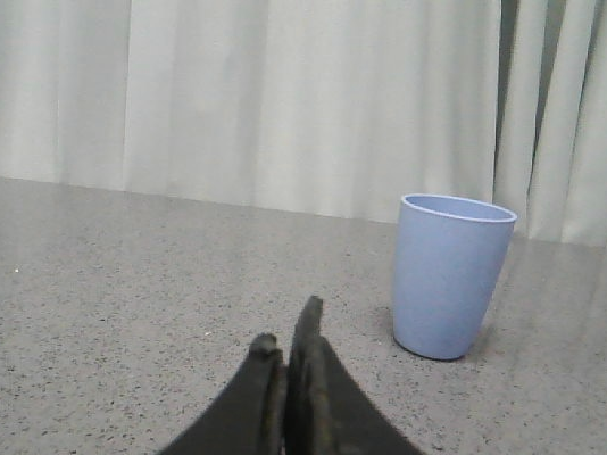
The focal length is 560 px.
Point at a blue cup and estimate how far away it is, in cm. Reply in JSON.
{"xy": [452, 239], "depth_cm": 35.9}
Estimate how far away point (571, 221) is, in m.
0.814
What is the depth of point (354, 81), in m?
0.743
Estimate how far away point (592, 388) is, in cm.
38.4
